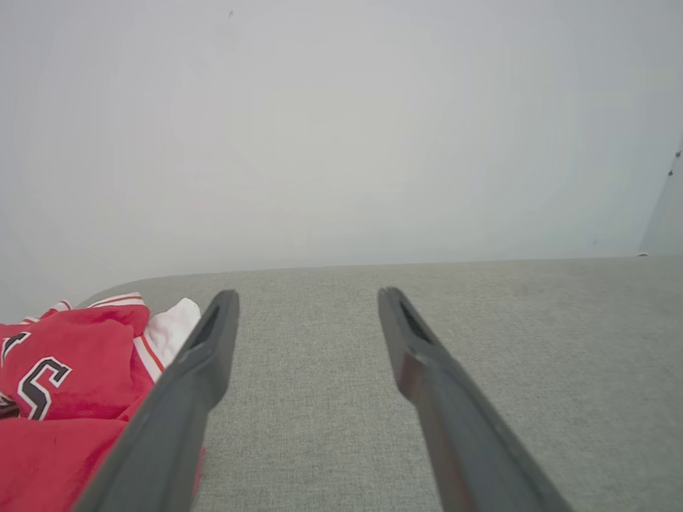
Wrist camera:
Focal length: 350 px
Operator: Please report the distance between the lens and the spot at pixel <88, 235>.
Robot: 583 millimetres
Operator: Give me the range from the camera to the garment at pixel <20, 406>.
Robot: 196 millimetres
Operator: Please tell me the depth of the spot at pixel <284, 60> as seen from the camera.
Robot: 509 millimetres
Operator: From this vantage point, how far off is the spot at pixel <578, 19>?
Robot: 556 millimetres
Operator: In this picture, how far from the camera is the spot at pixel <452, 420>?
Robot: 65 millimetres
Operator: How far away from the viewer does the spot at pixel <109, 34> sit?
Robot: 452 millimetres
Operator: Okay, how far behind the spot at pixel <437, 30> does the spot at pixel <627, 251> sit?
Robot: 225 millimetres
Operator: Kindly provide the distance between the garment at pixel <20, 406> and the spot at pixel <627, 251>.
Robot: 973 millimetres
